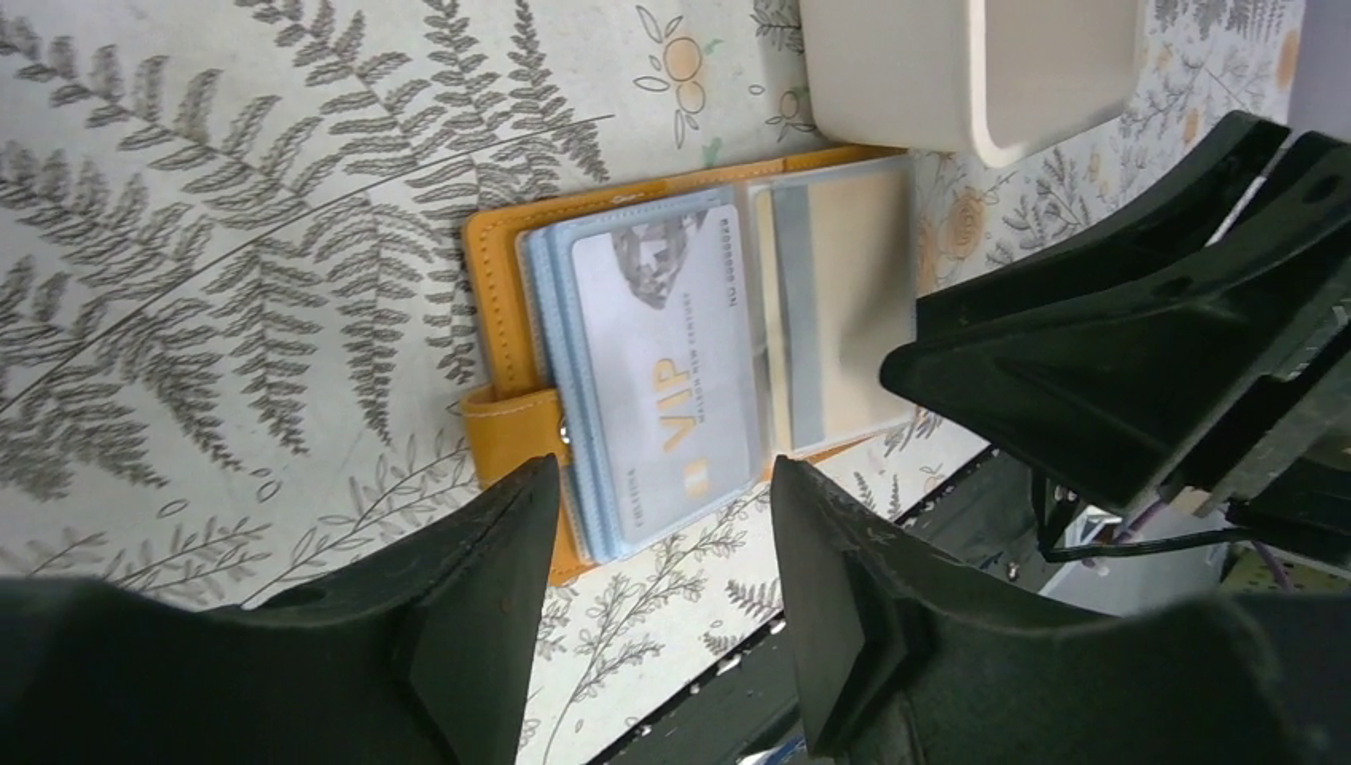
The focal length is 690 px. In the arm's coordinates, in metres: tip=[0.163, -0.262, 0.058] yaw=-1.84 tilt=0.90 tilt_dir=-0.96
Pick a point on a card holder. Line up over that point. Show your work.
Card holder: pixel (513, 407)
Going straight down, the gripper lands at: (583, 437)
Gap right in the picture ~ -0.018 m
Gap up in the picture ~ 0.010 m
Picture right, in the arm's axes = (cos(yaw), sin(yaw)) = (cos(-1.84), sin(-1.84)) = (-0.266, -0.964)
Picture up, in the arm's axes = (-sin(yaw), cos(yaw)) = (0.964, -0.266)
Move = gap right * picture right + gap up * picture up = -0.018 * (-0.266, -0.964) + 0.010 * (0.964, -0.266) = (0.014, 0.015) m
Target = tip + move = (0.163, -0.262) + (0.014, 0.015) = (0.177, -0.247) m
Distance to move = sqrt(0.014**2 + 0.015**2) = 0.021 m
Lined up already (within 0.02 m)? 0.021 >= 0.02, so no
